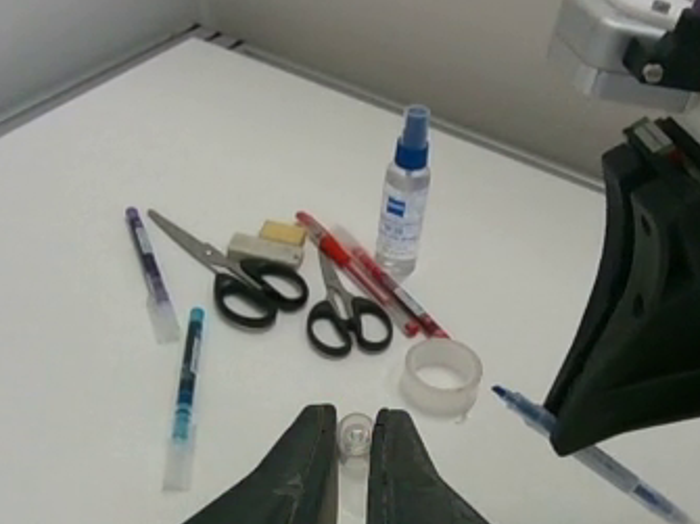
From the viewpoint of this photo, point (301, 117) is 77.5 cm away.
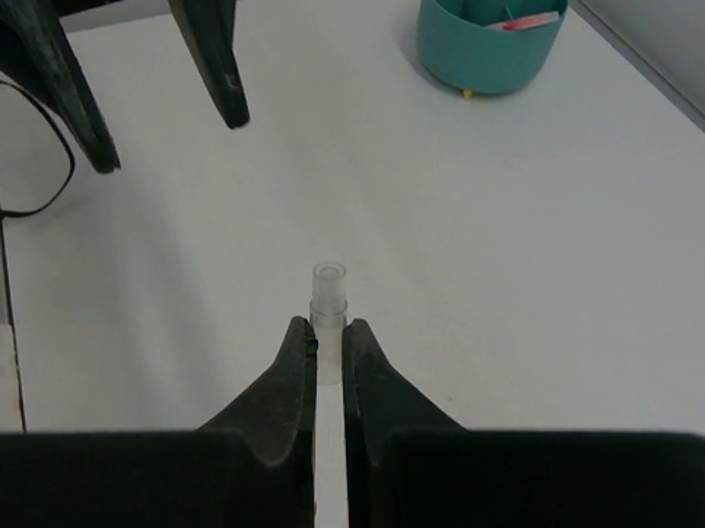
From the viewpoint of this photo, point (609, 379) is 45.0 cm away.
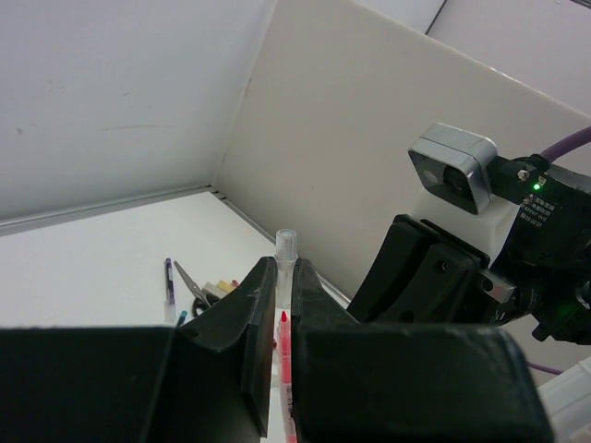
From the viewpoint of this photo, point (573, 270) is 24.7 cm away.
